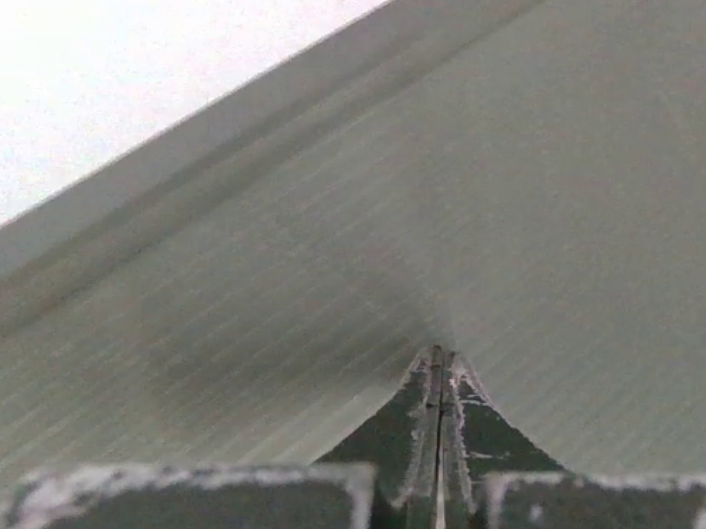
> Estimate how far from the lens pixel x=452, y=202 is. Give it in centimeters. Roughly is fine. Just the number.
19
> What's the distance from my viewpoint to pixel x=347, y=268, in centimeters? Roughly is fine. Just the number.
19
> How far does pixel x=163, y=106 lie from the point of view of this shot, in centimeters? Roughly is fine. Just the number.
23
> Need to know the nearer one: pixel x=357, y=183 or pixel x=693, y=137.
pixel x=357, y=183
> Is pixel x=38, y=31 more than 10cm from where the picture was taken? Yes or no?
yes
